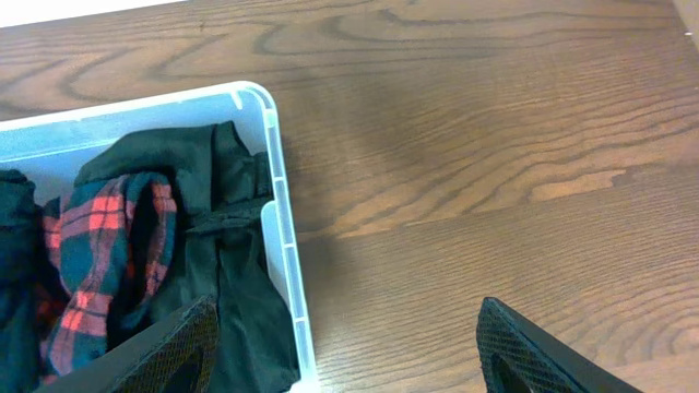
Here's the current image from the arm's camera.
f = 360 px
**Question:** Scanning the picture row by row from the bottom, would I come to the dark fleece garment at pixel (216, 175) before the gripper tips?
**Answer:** no

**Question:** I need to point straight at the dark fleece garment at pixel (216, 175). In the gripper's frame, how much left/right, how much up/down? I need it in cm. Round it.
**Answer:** 12 left / 4 down

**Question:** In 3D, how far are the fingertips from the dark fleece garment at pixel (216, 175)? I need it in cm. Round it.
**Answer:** 25

